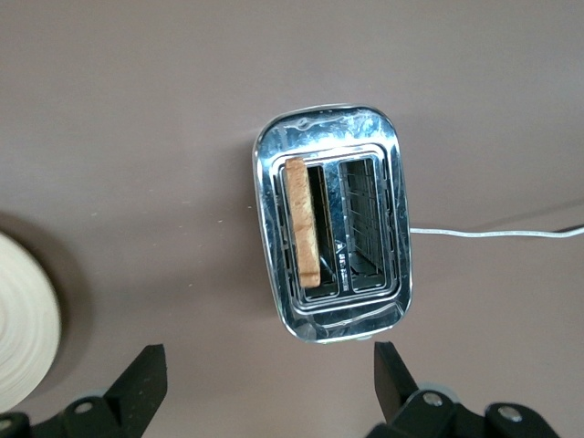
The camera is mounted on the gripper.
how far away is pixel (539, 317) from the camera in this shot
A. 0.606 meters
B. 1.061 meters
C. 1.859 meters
A.

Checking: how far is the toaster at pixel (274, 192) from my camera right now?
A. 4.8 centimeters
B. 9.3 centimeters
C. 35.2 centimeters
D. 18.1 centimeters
C.

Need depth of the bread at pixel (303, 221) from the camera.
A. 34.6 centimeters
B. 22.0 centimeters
A.

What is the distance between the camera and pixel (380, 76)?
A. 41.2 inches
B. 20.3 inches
B.

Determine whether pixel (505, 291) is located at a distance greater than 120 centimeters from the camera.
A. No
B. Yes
A.

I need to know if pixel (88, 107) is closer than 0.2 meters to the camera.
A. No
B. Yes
A.

